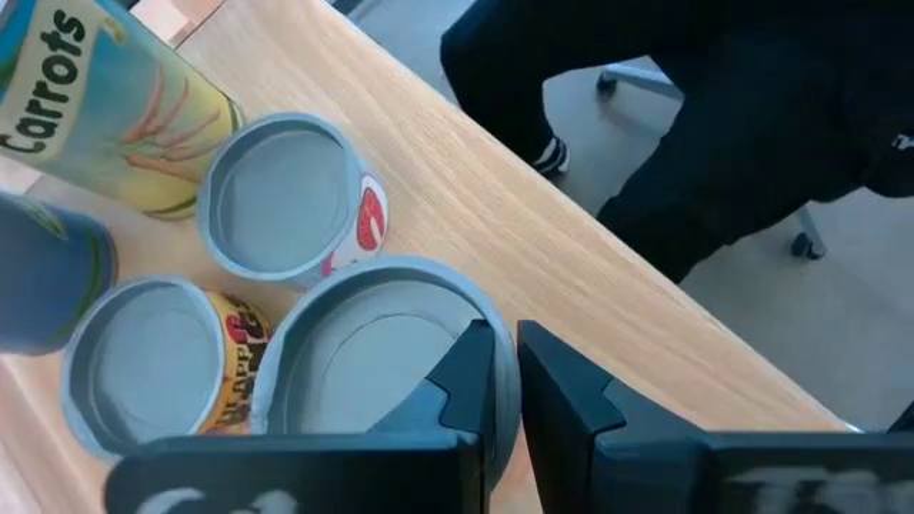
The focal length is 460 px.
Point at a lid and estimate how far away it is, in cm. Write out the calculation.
Location: (144, 361)
Edge pixels: (63, 386), (220, 340)
Apparent span = √((220 - 63)² + (386 - 340)²) = 164 px
Real span ≈ 6.0 cm
Depth = focal length × real span / apparent span = 460 × 6.0 / 164 = 16.8 cm
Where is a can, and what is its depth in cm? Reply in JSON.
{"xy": [119, 120], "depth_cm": 15.4}
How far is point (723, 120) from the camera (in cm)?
47.9
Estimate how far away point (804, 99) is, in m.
0.45
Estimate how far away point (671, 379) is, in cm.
15.8
